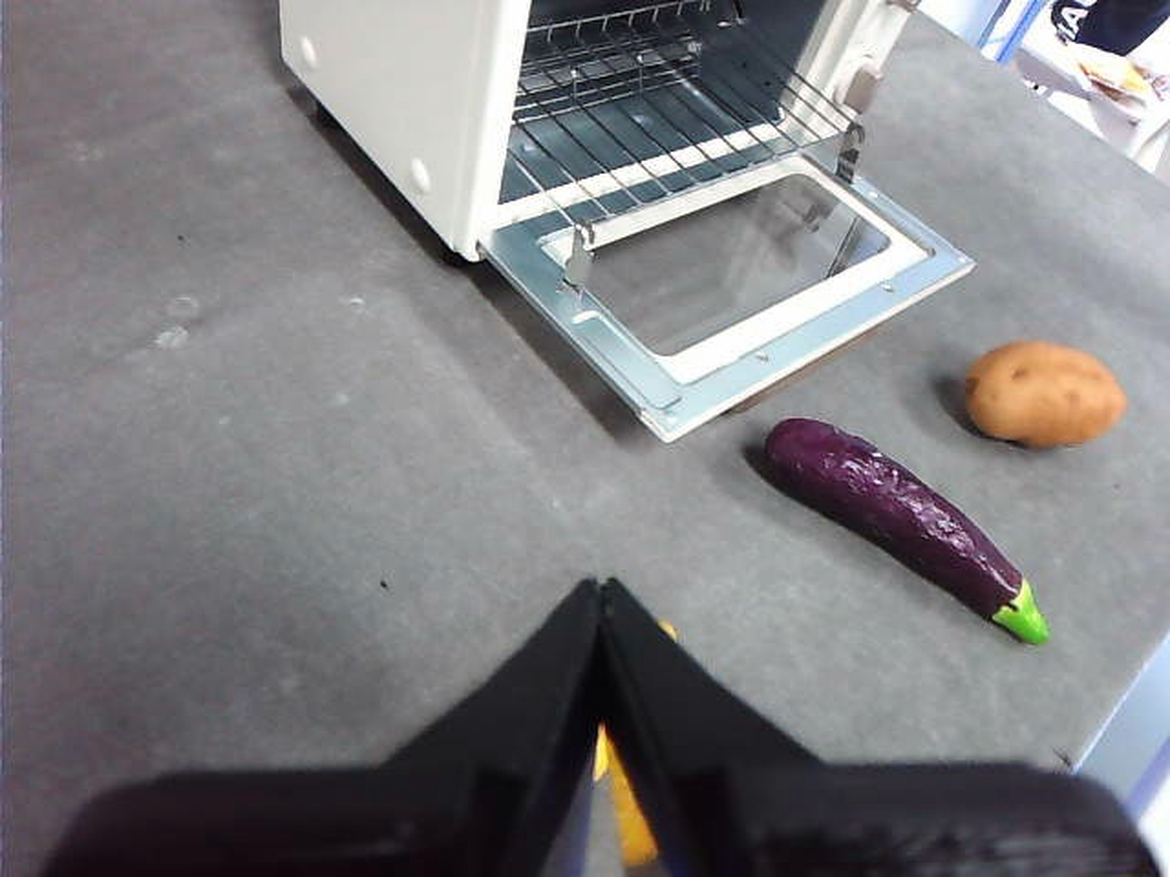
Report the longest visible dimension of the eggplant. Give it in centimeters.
15.4
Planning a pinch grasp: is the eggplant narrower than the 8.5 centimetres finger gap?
Yep
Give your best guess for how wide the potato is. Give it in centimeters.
6.3
